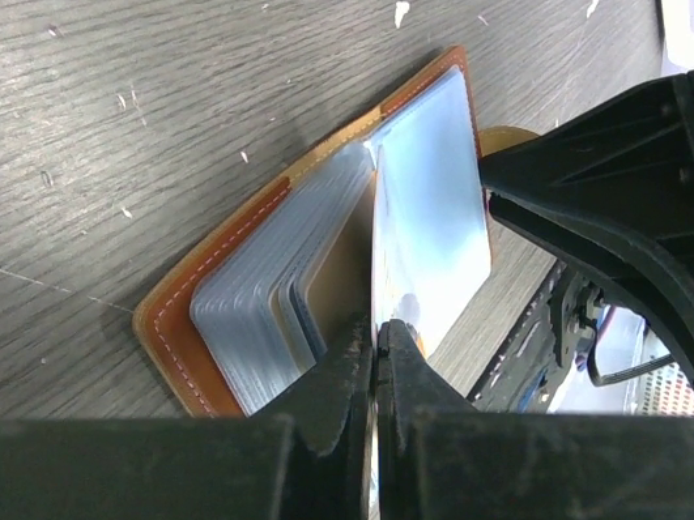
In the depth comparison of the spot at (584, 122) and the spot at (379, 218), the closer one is the spot at (379, 218).
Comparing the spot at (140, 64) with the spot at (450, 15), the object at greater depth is the spot at (450, 15).
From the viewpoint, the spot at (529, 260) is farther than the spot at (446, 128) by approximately 13.9cm.
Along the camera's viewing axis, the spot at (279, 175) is 15.2cm out.
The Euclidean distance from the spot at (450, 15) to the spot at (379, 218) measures 10.2cm.
